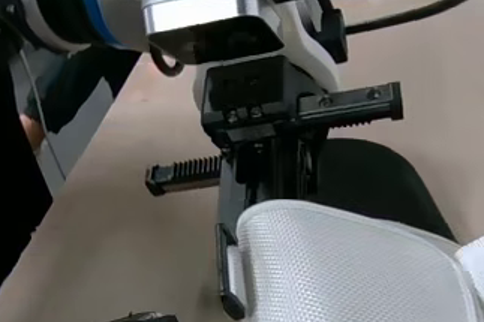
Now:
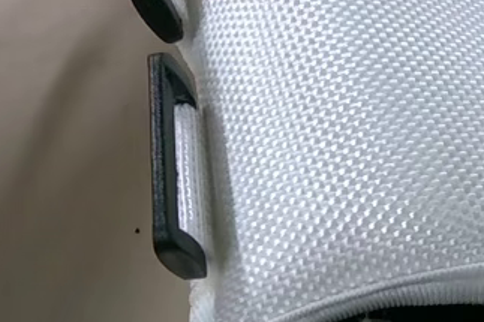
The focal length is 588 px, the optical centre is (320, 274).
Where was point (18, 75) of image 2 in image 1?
[117, 300]
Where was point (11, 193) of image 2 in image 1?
out of view
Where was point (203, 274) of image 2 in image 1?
out of view
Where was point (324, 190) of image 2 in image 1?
out of view
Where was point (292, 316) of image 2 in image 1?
out of view
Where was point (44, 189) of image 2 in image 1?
out of view
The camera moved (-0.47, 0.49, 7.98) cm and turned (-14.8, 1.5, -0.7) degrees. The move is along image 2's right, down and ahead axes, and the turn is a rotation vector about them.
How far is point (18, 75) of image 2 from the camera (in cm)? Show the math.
Same point in image 1: (117, 300)
Lens distortion: small
Without the rotation = (117, 300) rotated by (14.8, -1.5, 0.7) degrees = (95, 143)
Disparity in x = 95 - 18 = 77 px
Pixels from centre = 95 - 320 = -225 px
Depth = (focal length * move right - pixels from centre * move ahead) / disparity = (588 * (-0.47) - (-225) * 7.98) / 77 = (-276.36 - (-1795.5)) / 77 = 1519.14 / 77 = 19.7 cm
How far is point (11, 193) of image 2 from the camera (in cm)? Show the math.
Same point in image 1: out of view, so can't triangulate
Depth by eye ~ 16.2 cm
